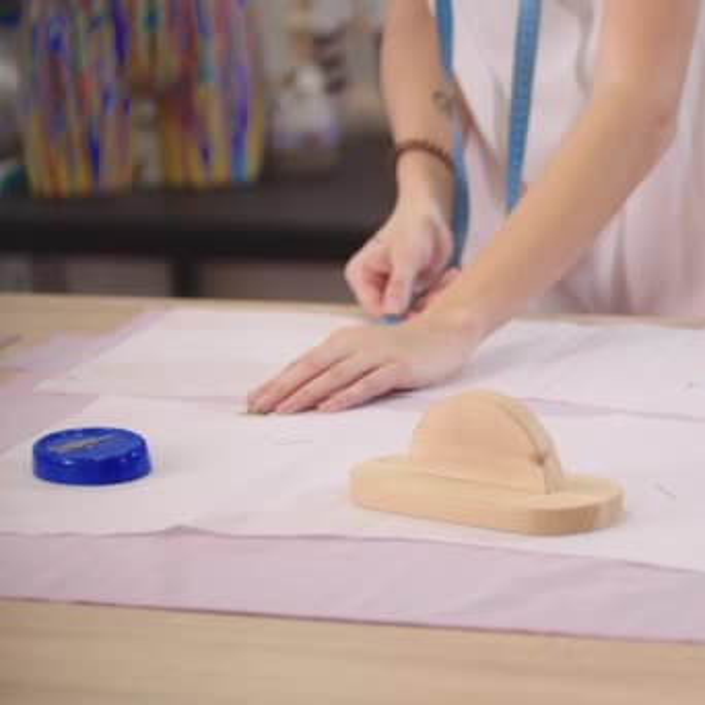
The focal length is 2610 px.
The span of the wooden pressing tool at <487, 473> along its longest direction is 0.19 meters.
The camera's distance to the wooden pressing tool at <487, 473> comes out to 1.84 meters.
The distance from the wooden pressing tool at <487, 473> to the blue round container at <91, 456> is 0.30 meters.
